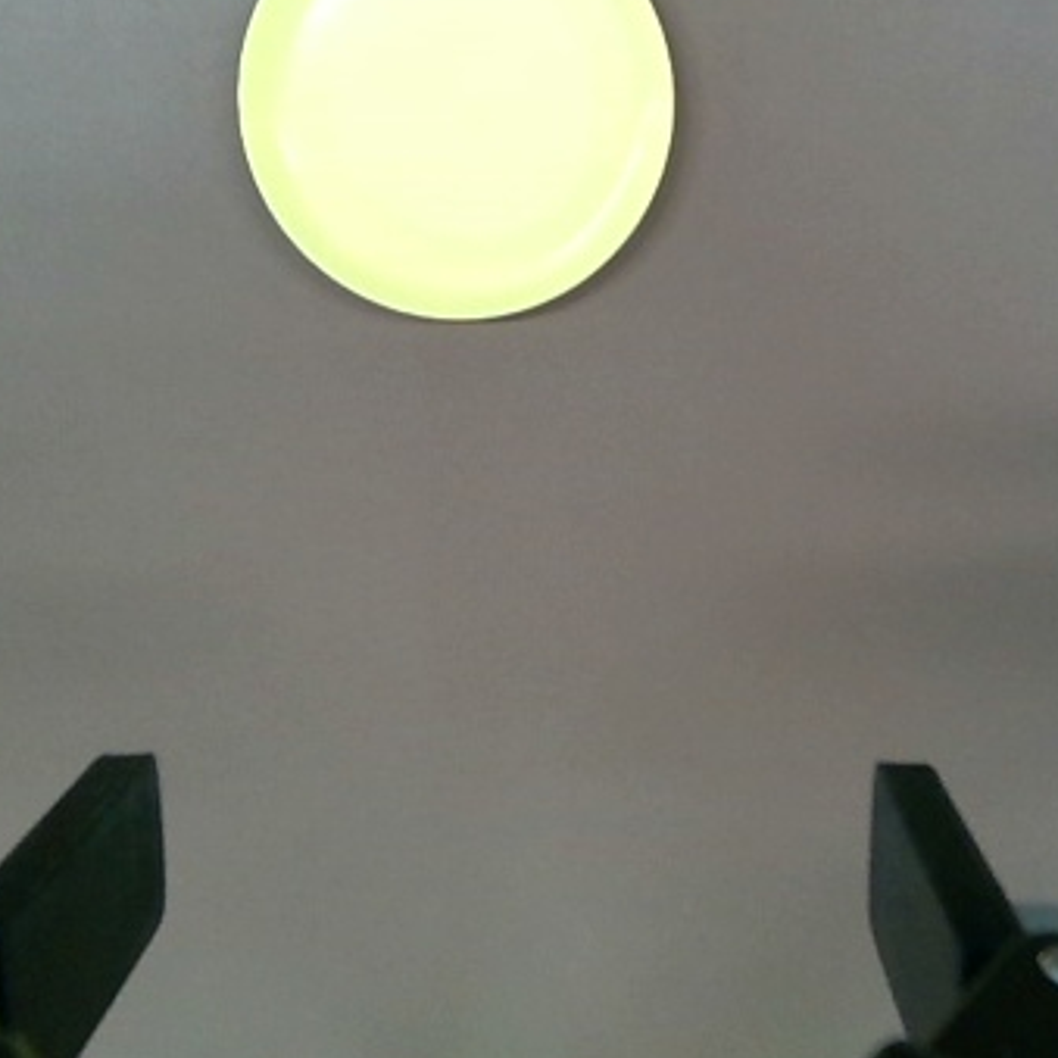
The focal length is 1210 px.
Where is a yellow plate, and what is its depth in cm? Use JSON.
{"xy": [460, 95], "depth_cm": 52.0}
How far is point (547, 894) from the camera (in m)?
0.591
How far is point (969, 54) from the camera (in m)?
0.523
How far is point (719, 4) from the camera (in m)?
0.521
